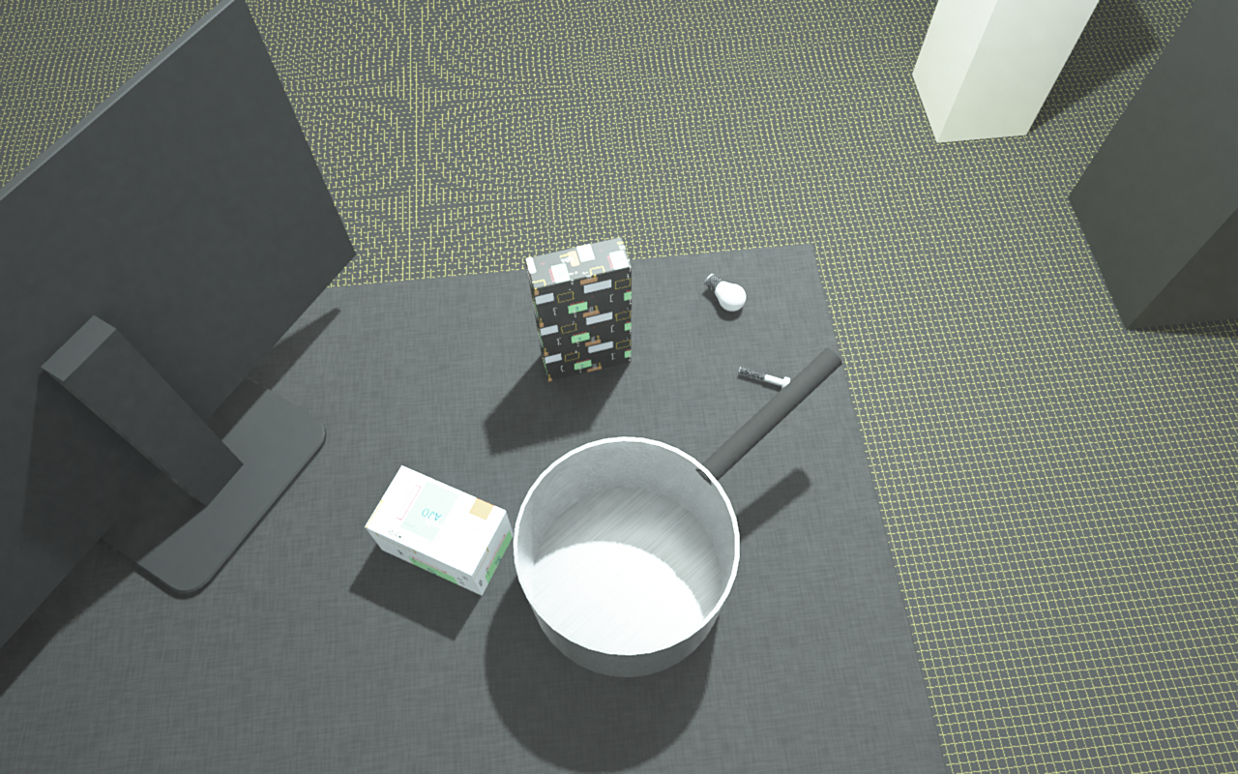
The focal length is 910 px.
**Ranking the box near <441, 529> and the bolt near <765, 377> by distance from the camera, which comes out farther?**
the bolt

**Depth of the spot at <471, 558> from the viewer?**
around 841 millimetres

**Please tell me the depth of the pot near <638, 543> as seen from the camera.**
around 917 millimetres

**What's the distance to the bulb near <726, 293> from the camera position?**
around 1029 millimetres

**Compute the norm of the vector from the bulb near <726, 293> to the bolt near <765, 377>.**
around 108 millimetres

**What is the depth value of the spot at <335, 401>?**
around 1000 millimetres

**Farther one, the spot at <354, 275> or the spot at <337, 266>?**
the spot at <354, 275>

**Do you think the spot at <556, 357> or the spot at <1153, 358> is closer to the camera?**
the spot at <556, 357>

